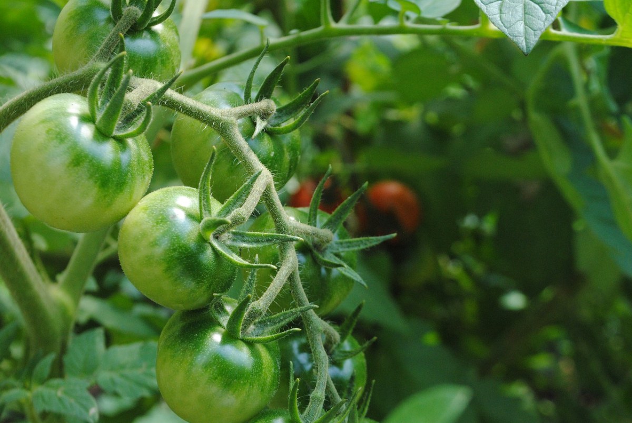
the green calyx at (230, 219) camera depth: 267 mm
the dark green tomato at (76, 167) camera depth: 262 mm
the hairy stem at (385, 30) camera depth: 354 mm
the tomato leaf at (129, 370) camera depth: 359 mm
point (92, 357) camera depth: 357 mm
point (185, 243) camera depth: 269 mm
